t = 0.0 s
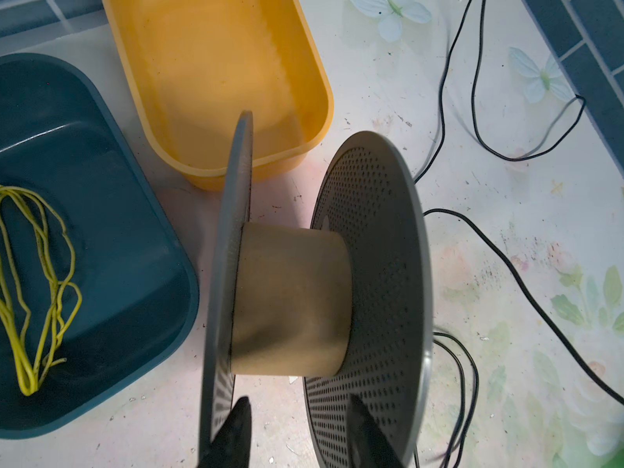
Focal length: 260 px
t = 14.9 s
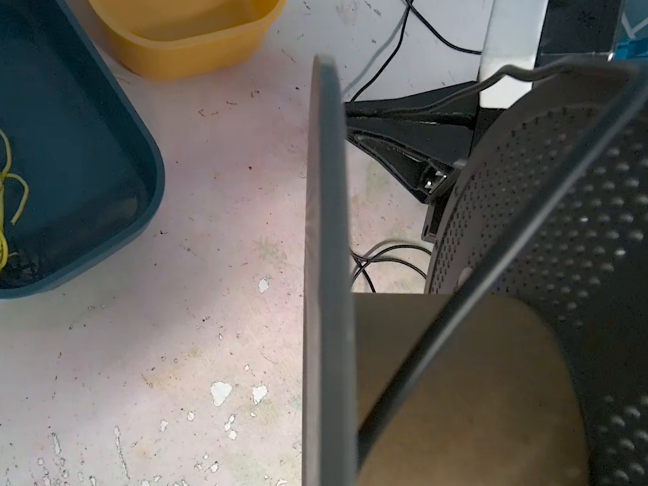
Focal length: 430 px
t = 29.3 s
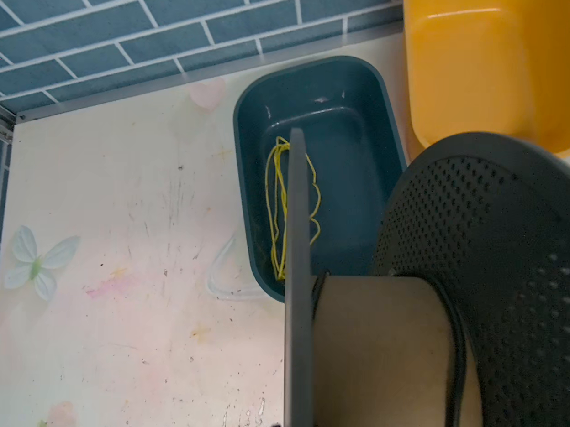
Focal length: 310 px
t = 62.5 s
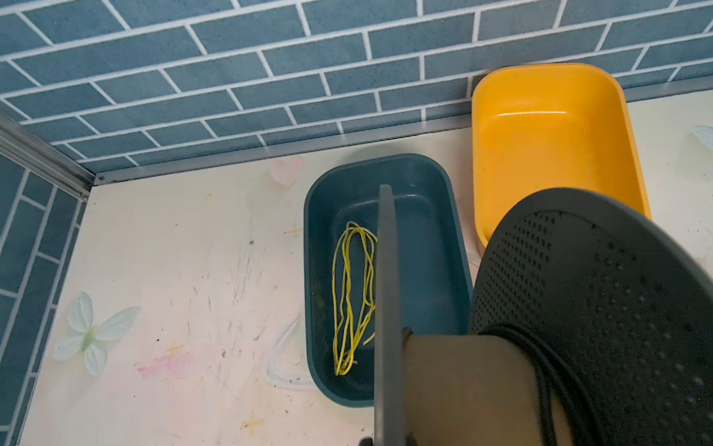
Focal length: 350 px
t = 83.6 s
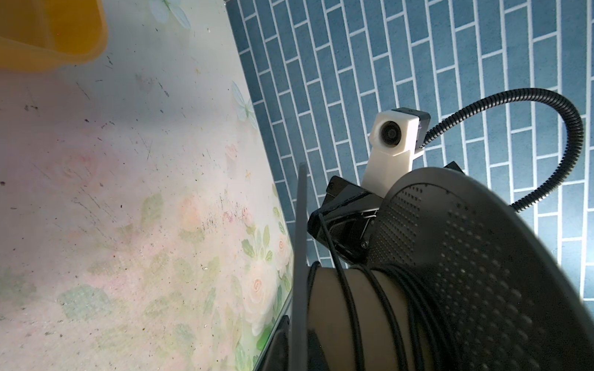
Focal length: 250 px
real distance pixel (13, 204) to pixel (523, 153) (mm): 813
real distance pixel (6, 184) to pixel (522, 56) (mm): 792
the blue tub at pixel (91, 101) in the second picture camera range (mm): 384
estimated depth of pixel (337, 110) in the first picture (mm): 329
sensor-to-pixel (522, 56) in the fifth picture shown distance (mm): 514
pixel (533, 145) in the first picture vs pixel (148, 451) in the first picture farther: pixel (533, 145) in the first picture
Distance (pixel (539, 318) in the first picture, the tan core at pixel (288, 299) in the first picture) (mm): 366
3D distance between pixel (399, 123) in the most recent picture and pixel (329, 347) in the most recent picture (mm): 175
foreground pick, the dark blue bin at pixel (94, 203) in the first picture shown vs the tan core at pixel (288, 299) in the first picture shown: tan core
